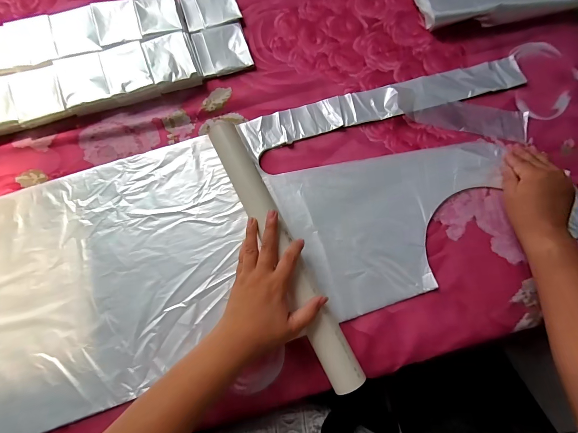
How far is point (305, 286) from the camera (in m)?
0.355
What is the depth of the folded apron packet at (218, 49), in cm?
46.3
